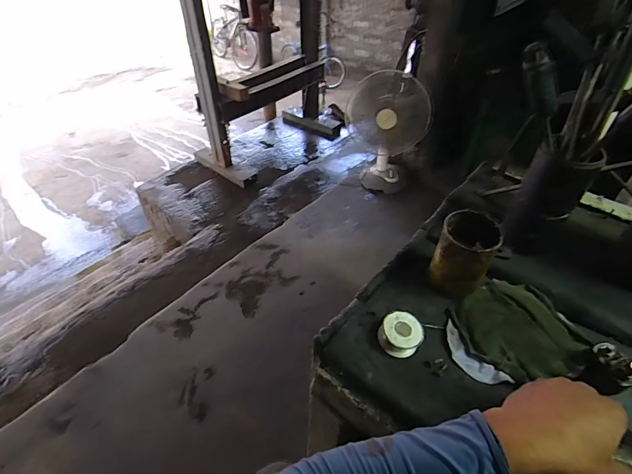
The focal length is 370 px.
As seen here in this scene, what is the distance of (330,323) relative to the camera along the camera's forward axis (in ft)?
1.698

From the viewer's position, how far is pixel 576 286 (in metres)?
0.560

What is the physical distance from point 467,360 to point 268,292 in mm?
1235

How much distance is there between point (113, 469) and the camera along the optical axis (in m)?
1.160

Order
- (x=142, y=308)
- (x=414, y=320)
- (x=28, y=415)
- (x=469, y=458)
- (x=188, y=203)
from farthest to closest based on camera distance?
(x=188, y=203), (x=142, y=308), (x=28, y=415), (x=414, y=320), (x=469, y=458)

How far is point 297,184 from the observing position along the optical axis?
2.835 m

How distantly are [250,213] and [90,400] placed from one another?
1522 mm

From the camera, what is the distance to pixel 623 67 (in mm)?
487

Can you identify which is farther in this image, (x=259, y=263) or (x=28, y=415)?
(x=259, y=263)

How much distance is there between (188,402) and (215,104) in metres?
1.946

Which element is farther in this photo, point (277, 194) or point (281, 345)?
point (277, 194)

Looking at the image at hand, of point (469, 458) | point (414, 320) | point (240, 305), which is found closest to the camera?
point (469, 458)

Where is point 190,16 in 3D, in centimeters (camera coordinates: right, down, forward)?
(-72.5, -127.5, 214.7)

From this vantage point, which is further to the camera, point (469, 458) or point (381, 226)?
point (381, 226)

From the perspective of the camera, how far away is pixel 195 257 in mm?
2332

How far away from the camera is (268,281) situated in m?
1.697

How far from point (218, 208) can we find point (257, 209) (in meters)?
0.273

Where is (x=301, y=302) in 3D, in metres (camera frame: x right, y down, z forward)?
(-0.062, 0.280, 1.575)

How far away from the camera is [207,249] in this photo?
237.3 centimetres

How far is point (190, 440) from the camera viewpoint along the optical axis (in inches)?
49.03

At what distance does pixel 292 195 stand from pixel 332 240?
0.964 meters

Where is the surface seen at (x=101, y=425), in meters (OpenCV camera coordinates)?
(-0.716, 0.629, 1.239)

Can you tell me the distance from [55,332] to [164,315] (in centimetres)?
69.3
